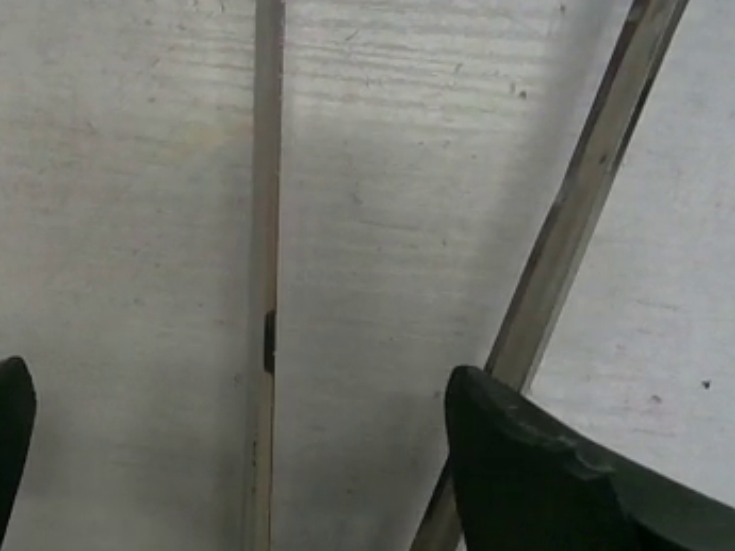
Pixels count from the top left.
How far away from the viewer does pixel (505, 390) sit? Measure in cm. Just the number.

13.6

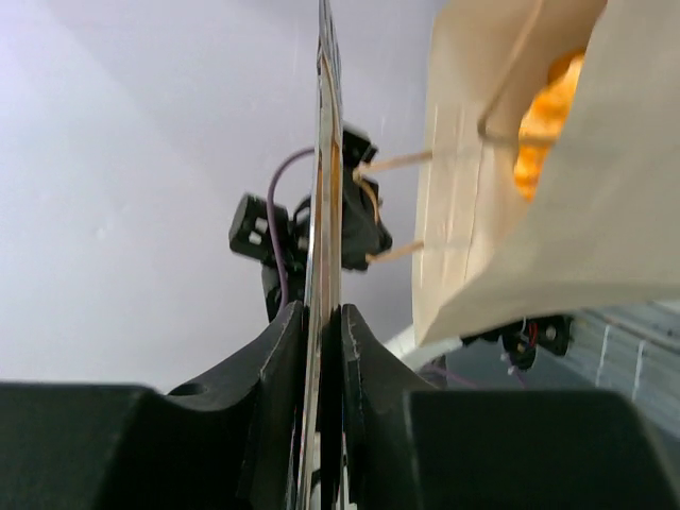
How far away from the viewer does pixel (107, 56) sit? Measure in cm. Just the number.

72.3

